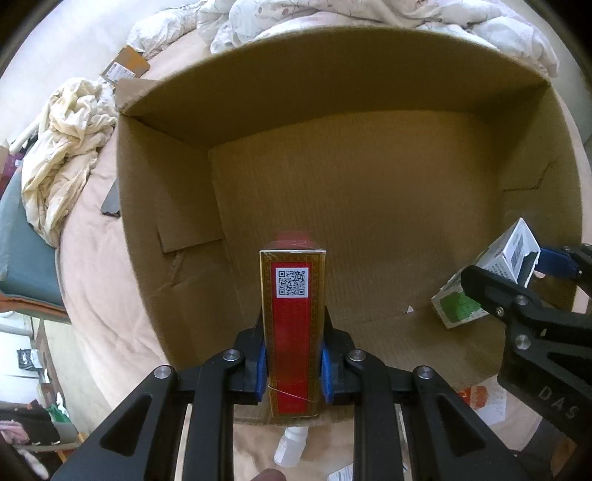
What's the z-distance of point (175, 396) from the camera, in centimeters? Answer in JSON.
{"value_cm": 5.9}
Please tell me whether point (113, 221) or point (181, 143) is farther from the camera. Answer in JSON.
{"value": "point (113, 221)"}
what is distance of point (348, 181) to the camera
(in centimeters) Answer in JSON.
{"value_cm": 15.7}
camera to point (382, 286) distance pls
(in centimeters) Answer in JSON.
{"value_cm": 16.6}
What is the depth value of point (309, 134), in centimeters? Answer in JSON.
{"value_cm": 15.5}
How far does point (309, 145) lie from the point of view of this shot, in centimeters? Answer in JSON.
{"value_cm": 15.6}
